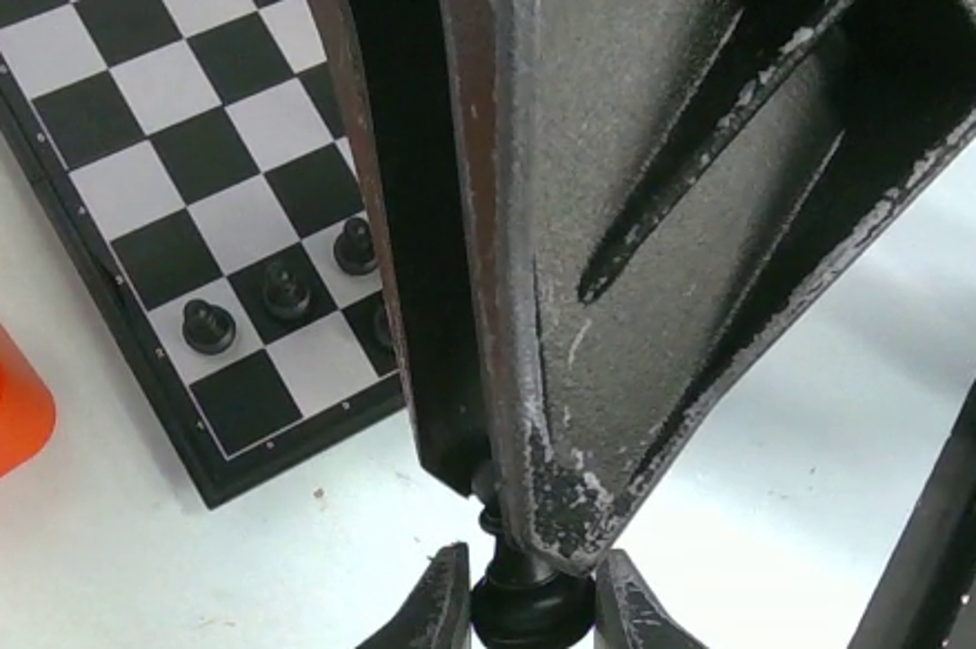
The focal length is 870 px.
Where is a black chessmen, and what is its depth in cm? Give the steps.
Position in the image: (283, 290)
Edge pixels: (265, 274), (305, 314)
Span in pixels = sqrt((305 - 265)^2 + (314 - 274)^2) = 57 px
Physical span: about 2.3 cm
Distance = focal length * physical span / span in pixels = 870 * 2.3 / 57 = 35.1 cm
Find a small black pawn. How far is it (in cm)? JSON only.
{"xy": [210, 327], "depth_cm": 35.4}
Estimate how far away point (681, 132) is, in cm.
9.9
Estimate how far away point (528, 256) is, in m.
0.10
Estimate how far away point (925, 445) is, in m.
0.44
